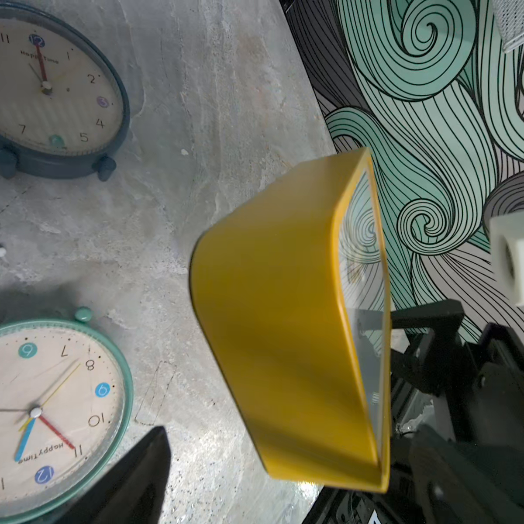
- Should you shift left or right to be lined up with the clock near (30, 86)?
(A) right
(B) left
- (B)
- To aim at the clock near (30, 86), must I shift up or down in what my camera sees?
(A) down
(B) up
- (B)
- Give the depth of the clock near (30, 86) relative to the camera.
(A) 34.0cm
(B) 24.2cm
- (B)
